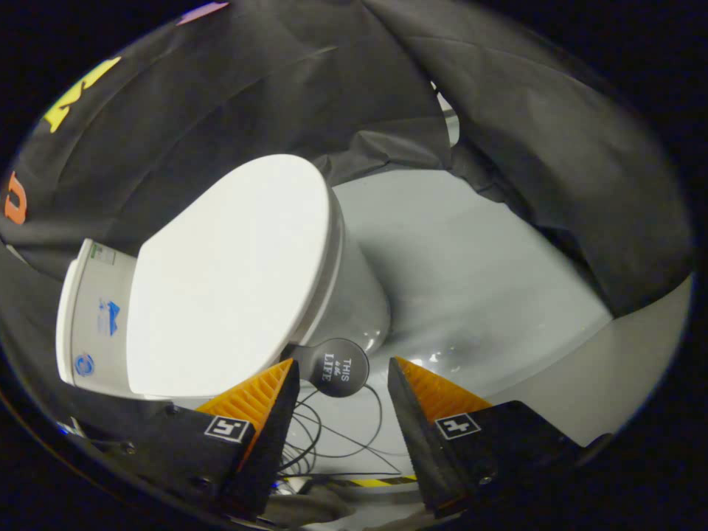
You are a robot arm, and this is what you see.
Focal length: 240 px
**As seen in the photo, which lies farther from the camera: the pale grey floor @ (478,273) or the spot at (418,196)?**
The spot at (418,196)

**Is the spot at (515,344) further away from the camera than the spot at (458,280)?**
No

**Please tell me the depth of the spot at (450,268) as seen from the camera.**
511 millimetres

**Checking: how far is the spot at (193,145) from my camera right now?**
605 millimetres

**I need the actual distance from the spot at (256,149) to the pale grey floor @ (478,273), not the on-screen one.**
880 millimetres

